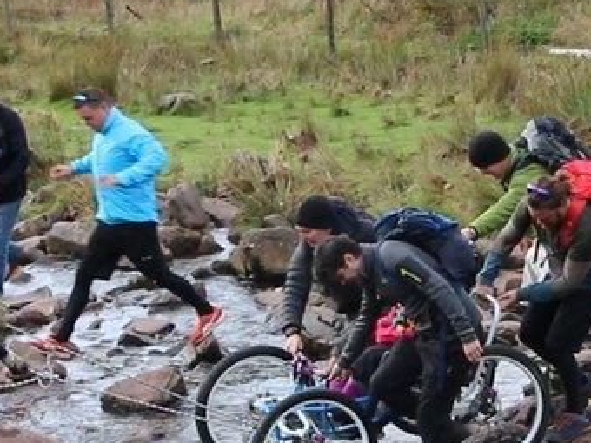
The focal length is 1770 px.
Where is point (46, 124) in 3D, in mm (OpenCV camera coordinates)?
(-3135, -1221, 22513)

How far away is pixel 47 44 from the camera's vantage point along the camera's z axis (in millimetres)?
29367

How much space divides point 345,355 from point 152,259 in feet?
12.3

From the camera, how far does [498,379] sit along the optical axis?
10629 millimetres

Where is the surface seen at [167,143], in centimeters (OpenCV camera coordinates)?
(-157, -96, 2190)

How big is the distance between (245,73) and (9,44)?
5595mm

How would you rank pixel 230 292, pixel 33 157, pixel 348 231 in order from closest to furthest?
pixel 348 231
pixel 230 292
pixel 33 157

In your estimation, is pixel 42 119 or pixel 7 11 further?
pixel 7 11

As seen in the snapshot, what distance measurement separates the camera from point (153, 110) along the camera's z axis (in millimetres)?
24158

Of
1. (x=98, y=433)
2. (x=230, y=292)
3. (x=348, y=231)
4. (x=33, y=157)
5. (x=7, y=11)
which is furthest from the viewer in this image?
(x=7, y=11)

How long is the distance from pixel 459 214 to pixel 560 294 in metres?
6.44

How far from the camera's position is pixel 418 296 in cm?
943

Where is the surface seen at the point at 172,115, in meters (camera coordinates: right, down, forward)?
(-1.63, -1.41, 23.78)

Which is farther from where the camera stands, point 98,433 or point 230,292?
point 230,292

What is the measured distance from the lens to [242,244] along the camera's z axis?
53.5ft

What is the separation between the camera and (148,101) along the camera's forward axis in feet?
80.4

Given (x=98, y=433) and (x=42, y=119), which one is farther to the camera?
(x=42, y=119)

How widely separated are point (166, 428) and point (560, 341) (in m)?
2.88

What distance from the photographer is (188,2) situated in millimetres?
32519

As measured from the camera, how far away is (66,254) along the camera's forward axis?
17938 mm

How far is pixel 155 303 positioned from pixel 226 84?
9.83 m

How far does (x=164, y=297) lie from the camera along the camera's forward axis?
15845mm

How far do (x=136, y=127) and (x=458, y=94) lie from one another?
33.2 feet
